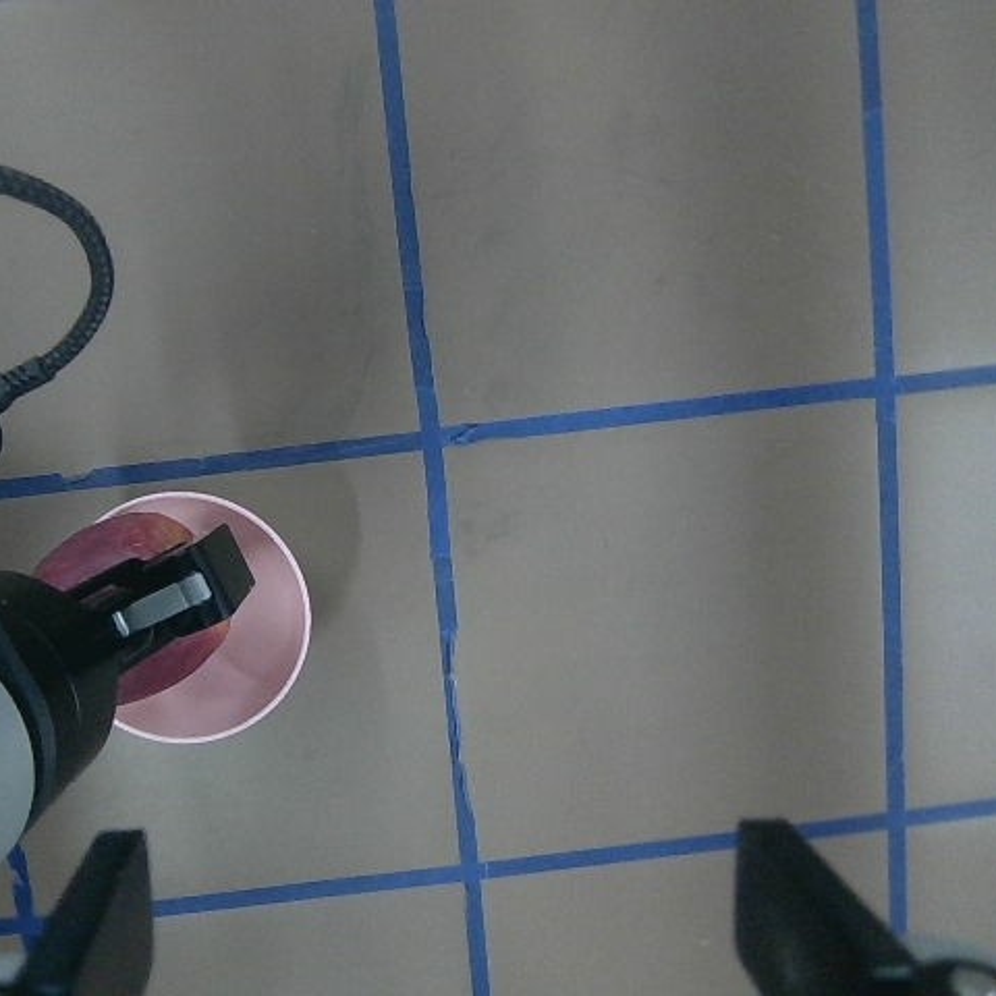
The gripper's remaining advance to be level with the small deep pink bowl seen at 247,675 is 12.7 inches.
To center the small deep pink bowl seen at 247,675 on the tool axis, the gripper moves 2.9 inches left and 2.5 inches down.
